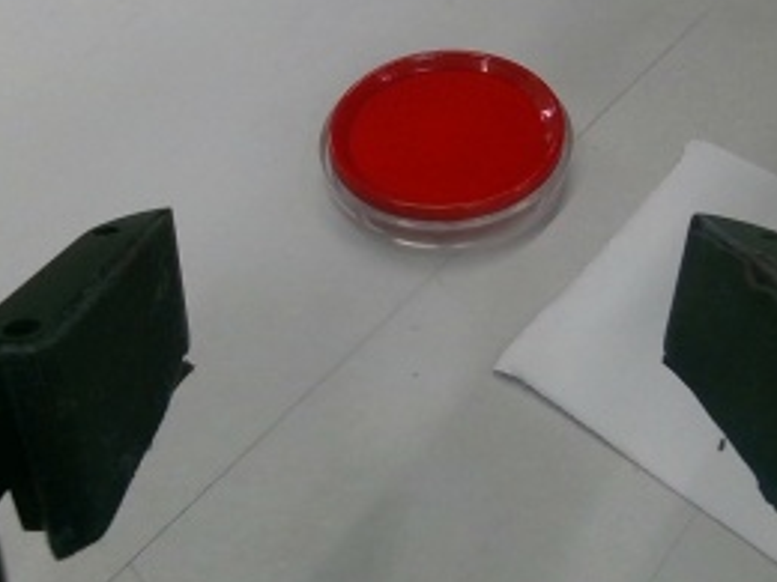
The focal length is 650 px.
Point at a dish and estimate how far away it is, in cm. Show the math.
Location: (446, 138)
Opposite edges: (324, 147), (569, 147)
Size in the image = 569 - 324 = 245 px
Real size ≈ 7.6 cm
Distance from the camera = focal length * real size / size in the image = 650 * 7.6 / 245 = 20.2 cm
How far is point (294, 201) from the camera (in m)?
0.22
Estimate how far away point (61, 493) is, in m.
0.07
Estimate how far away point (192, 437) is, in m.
0.17
